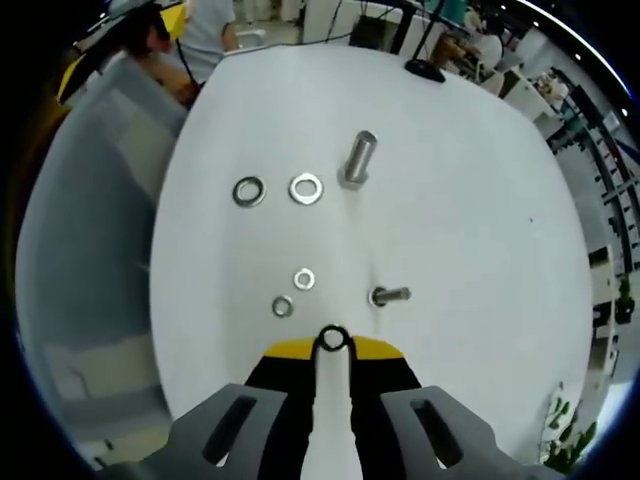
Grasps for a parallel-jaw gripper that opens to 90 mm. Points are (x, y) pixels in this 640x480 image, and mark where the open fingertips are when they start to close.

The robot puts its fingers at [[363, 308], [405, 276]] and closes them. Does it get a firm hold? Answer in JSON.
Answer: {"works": true}

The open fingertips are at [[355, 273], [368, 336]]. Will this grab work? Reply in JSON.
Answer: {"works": false, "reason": "misses"}

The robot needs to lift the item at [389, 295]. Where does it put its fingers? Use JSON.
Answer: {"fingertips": [[381, 272], [395, 317]]}

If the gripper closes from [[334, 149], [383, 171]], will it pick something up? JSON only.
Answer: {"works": true}

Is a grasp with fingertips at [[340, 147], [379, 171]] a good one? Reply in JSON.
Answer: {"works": true}

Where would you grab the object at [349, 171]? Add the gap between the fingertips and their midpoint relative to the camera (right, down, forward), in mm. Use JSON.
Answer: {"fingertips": [[346, 141], [373, 178]], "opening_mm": 49, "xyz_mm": [30, -81, 187]}

